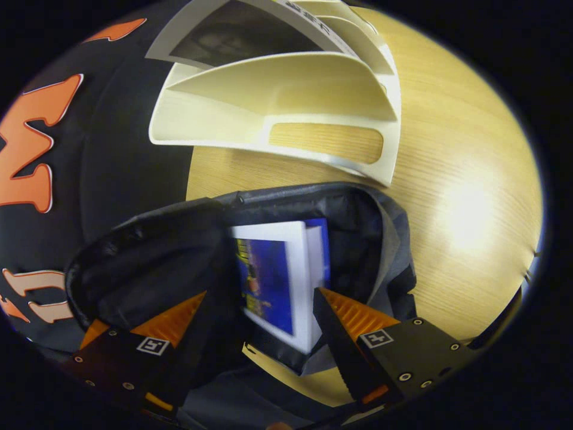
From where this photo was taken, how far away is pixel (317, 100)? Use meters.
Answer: 0.192 m
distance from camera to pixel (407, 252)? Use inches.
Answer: 7.2 in
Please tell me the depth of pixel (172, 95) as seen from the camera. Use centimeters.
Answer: 16.6 cm
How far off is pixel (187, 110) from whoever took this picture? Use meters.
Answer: 0.191 m
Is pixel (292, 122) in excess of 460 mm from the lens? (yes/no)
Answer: No
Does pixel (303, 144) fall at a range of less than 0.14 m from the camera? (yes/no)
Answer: No
